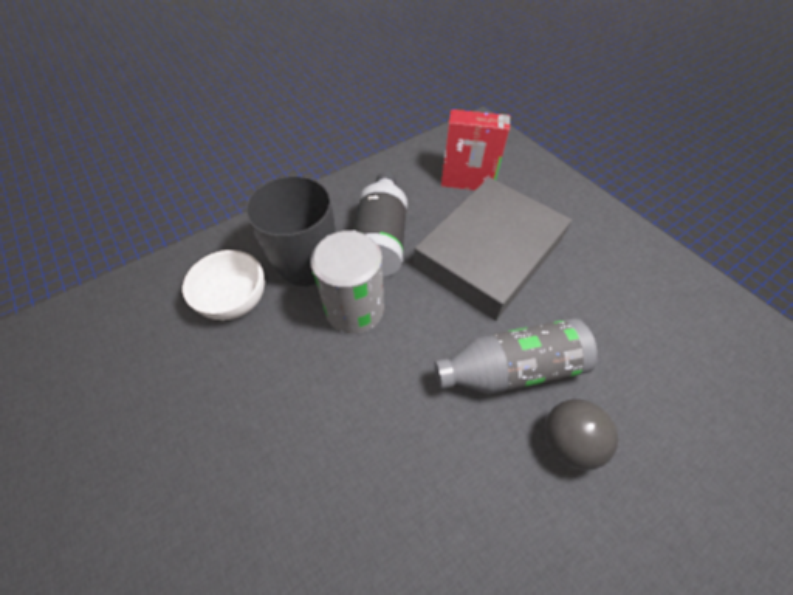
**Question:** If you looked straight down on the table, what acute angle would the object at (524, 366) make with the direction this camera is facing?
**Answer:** Approx. 78°

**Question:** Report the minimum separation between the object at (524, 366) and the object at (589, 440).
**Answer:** Approx. 2.6 cm

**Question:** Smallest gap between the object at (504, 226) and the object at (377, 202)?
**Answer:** Approx. 1.5 cm

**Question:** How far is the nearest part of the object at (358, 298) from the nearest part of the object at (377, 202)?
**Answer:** Approx. 1.7 cm

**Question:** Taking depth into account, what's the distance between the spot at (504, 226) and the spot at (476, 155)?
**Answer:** Approx. 12.4 cm

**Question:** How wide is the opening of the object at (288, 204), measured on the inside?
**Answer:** Approx. 9.3 cm

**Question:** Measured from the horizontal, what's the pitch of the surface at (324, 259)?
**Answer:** Approx. 1°

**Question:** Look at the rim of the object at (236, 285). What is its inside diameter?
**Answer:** Approx. 8.6 cm

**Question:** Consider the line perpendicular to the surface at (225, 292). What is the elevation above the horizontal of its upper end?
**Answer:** Approx. 90°

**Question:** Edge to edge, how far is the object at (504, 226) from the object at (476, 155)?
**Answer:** Approx. 1.5 cm

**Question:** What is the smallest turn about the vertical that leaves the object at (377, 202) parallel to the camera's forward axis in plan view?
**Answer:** Approx. 5°

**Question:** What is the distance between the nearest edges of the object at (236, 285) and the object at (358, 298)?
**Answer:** Approx. 7.5 cm

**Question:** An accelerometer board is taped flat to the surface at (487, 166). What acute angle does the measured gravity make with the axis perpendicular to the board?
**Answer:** Approx. 90°

